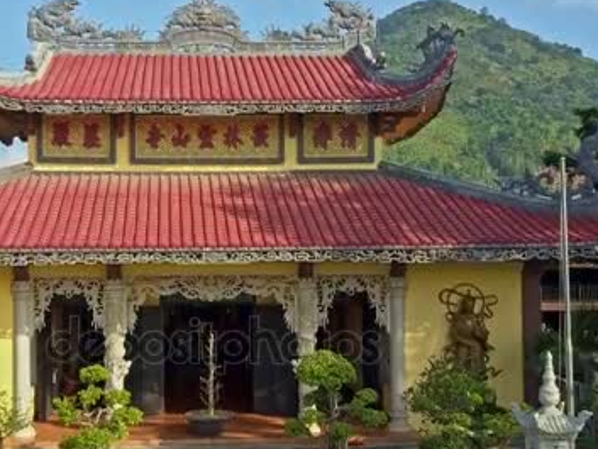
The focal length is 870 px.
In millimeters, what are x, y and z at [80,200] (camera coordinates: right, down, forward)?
(-3282, -360, 12857)

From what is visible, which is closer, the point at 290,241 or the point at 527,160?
the point at 290,241

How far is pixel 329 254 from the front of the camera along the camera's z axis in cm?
1187

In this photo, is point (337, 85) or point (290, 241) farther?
point (337, 85)

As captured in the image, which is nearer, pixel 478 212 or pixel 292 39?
pixel 478 212

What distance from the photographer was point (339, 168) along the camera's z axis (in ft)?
46.9

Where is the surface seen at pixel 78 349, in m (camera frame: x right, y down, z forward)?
(-3.77, 2.15, 14.60)

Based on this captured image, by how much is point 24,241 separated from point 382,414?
17.1 feet

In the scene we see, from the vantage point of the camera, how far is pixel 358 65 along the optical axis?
50.2 feet

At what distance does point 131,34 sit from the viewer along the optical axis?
1532 centimetres

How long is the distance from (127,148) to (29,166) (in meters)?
1.59

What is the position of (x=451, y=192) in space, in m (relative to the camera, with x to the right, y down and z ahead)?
(2.36, -0.50, 13.89)

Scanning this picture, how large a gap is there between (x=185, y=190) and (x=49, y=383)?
3.97m

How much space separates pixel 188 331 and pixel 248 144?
12.5 ft

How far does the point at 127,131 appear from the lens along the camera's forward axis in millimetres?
13762

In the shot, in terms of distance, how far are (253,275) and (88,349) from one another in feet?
12.1

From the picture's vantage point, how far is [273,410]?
14409 millimetres

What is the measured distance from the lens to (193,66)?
15050mm

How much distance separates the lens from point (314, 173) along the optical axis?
1416 centimetres

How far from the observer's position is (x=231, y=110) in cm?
1335

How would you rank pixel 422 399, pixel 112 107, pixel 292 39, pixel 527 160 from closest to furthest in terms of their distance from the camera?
pixel 422 399 < pixel 112 107 < pixel 292 39 < pixel 527 160

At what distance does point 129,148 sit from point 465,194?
210 inches

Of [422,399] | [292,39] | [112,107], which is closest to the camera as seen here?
[422,399]
